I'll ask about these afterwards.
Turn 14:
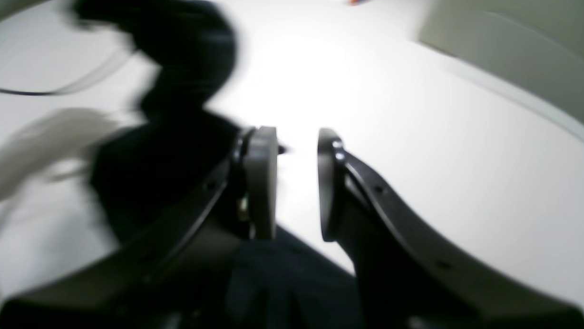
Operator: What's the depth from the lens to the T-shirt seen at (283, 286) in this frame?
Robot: Approx. 9.4 inches
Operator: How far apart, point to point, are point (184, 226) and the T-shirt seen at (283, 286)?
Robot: Approx. 7.8 inches
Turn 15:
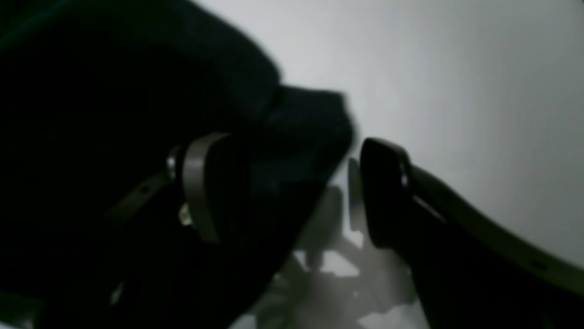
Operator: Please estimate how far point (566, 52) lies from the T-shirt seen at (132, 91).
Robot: Approx. 11.0 inches
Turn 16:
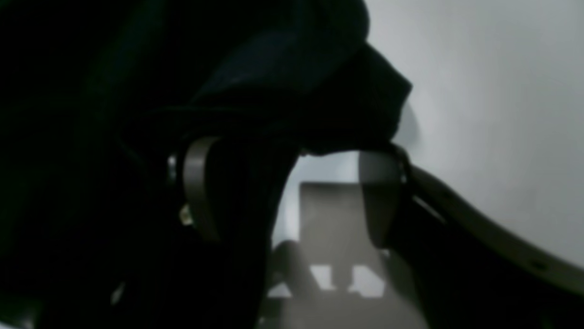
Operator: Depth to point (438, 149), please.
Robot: Approx. 4.3 inches
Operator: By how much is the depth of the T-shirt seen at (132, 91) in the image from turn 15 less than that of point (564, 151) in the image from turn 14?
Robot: 9.7 inches
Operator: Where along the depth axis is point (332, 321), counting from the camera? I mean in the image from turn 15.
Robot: Approx. 6.4 inches
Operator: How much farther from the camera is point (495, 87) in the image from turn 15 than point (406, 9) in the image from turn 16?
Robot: 2.7 inches
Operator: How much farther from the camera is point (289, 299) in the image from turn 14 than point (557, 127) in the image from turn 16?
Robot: 4.9 inches
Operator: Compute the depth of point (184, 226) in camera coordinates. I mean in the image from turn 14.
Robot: Approx. 2.6 inches
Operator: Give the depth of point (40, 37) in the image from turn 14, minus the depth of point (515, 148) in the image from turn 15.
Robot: 10.1 inches
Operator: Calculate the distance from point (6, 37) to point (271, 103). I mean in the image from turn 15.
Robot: Approx. 4.8 inches
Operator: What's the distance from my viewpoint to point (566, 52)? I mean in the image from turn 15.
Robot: Approx. 7.0 inches
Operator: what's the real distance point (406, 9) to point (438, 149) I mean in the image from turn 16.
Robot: Approx. 2.2 inches
